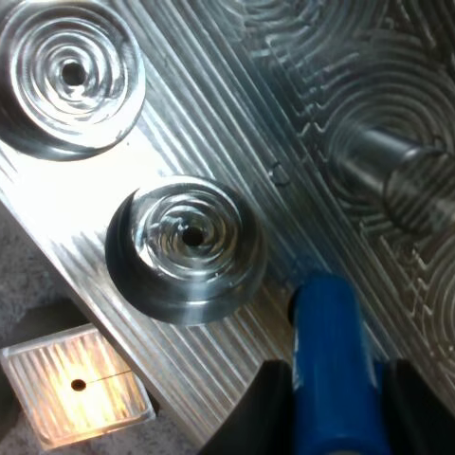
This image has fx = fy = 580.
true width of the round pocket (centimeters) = 4.1
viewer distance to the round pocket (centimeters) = 15.6
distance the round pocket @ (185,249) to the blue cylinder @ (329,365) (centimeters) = 6.5
